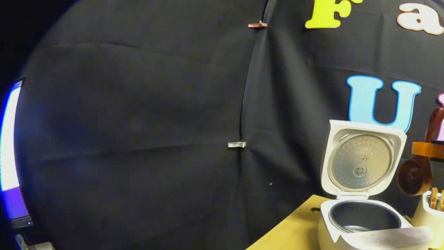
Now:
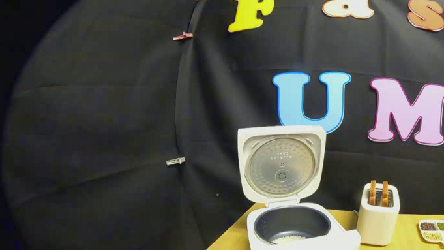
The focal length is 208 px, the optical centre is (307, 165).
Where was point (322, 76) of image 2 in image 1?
[394, 84]
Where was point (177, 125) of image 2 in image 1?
[243, 110]
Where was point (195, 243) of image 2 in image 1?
[236, 229]
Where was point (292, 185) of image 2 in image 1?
[365, 181]
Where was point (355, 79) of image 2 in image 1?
[424, 91]
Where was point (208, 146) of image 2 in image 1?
[271, 135]
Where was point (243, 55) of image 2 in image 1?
[319, 53]
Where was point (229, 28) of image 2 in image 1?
[306, 24]
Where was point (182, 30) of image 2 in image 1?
[258, 18]
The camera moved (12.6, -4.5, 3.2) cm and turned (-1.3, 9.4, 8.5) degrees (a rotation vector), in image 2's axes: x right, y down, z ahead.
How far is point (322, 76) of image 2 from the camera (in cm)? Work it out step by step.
Match in image 1: (394, 84)
Lens distortion: too large to triangulate
Depth by eye ≈ 80.4 cm
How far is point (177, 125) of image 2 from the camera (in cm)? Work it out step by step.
Match in image 1: (243, 110)
Lens distortion: too large to triangulate
Depth by eye ≈ 88.1 cm
